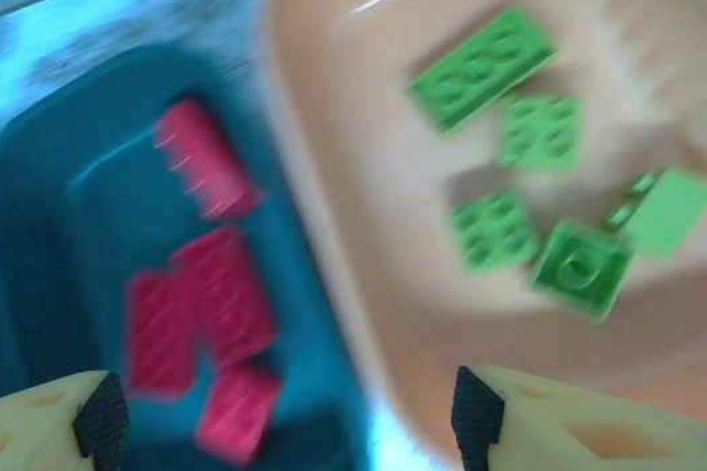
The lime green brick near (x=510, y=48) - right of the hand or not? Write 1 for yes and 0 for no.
1

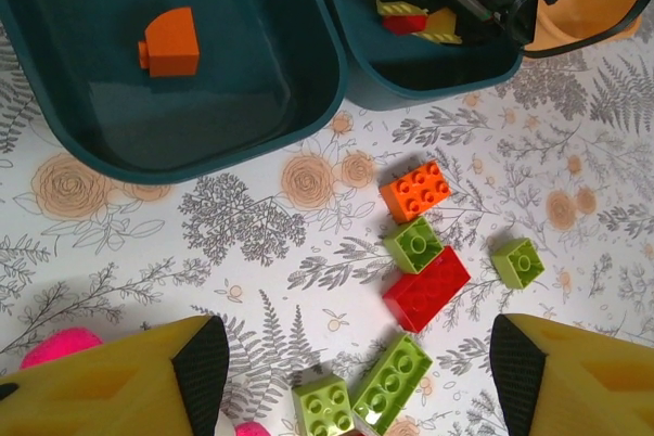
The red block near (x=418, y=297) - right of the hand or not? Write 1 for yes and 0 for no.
1

